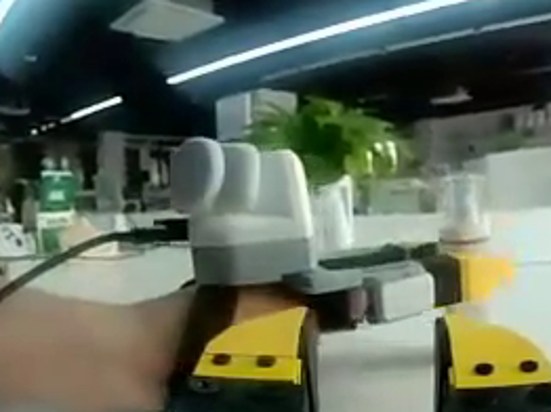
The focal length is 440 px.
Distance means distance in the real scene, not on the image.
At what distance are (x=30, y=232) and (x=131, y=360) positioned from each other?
0.703 metres

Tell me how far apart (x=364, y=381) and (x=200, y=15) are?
13.537 ft

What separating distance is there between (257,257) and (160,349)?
0.072m

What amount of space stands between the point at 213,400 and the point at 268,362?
1.7 cm

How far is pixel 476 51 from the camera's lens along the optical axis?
186.63 inches

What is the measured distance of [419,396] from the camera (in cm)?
22.9

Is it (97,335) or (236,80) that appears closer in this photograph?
(97,335)

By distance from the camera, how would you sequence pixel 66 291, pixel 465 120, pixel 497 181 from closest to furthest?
pixel 66 291 → pixel 497 181 → pixel 465 120

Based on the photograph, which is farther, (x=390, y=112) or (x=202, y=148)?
(x=390, y=112)

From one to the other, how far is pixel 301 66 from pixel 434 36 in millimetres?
1632

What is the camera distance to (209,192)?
21.5 centimetres

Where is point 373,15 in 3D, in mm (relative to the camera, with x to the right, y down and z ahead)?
(884, -1780, 3850)

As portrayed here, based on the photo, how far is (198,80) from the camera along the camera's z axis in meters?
5.564

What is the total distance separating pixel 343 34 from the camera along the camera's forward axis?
4456mm

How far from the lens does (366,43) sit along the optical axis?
4633 mm

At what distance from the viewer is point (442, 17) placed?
4.022m

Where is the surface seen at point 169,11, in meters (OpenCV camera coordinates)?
(-1.056, -1.705, 3.785)

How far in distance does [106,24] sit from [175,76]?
135.6cm

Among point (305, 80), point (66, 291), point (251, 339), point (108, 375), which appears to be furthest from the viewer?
point (305, 80)

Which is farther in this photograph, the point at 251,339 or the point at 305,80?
the point at 305,80

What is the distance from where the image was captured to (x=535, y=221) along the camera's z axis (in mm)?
784

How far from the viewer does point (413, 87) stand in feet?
16.979

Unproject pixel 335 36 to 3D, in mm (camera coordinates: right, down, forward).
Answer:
(605, -1788, 4475)
